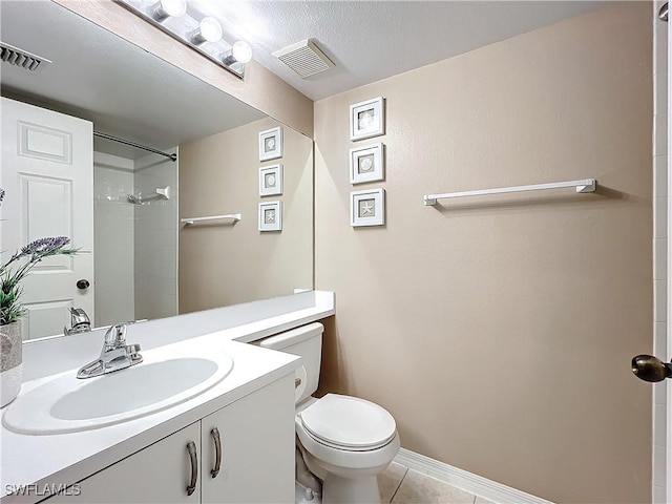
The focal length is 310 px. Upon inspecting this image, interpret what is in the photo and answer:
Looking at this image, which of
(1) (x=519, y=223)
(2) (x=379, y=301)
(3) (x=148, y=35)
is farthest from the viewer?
(2) (x=379, y=301)

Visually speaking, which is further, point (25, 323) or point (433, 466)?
point (433, 466)

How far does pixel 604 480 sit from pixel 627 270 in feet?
2.73

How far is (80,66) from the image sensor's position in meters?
1.02

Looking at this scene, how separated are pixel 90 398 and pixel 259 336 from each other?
0.63 metres

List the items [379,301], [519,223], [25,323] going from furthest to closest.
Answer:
1. [379,301]
2. [519,223]
3. [25,323]

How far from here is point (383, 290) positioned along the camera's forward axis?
67.1 inches

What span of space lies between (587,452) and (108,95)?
2.27m

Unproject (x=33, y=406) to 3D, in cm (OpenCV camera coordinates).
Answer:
(-69, 35, 70)

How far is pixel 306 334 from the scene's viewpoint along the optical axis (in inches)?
62.3

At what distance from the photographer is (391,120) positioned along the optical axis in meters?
1.68

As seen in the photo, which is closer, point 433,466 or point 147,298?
point 147,298

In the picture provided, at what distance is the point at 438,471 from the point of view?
5.08ft

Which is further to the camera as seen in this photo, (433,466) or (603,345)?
(433,466)

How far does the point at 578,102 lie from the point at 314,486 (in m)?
1.99

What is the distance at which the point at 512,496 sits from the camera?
1377 millimetres

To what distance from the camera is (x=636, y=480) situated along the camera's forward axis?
1163 millimetres

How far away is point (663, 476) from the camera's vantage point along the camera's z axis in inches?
43.3

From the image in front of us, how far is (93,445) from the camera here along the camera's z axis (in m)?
0.58

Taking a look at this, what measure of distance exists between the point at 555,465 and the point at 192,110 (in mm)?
2176

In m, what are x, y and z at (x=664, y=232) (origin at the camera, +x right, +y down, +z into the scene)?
(1.15, -0.07, 1.09)

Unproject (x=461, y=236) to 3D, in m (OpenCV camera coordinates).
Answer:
(0.60, -0.07, 1.49)

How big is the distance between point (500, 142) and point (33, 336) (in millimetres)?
1848
